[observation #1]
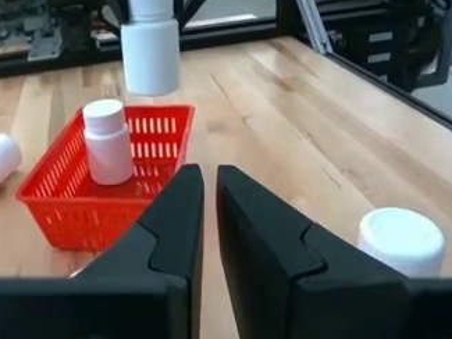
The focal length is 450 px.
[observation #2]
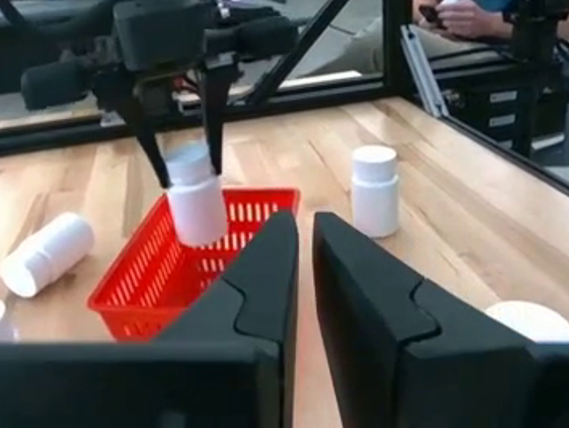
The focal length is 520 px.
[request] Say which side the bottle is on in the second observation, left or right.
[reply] left
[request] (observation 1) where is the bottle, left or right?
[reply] left
